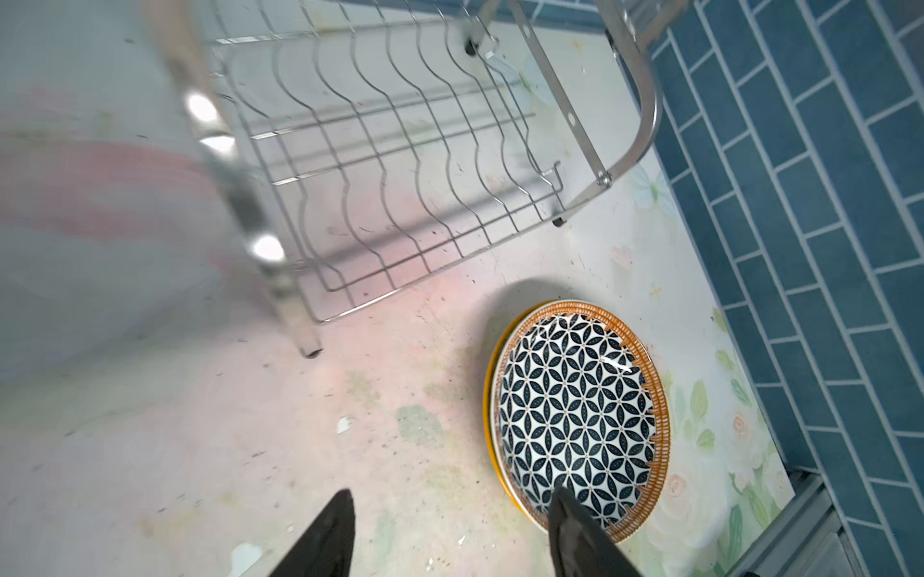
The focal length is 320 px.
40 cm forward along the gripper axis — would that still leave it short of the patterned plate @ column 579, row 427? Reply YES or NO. NO
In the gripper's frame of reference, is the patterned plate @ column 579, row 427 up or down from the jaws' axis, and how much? 15.8 cm down
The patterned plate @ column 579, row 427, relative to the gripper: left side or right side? right
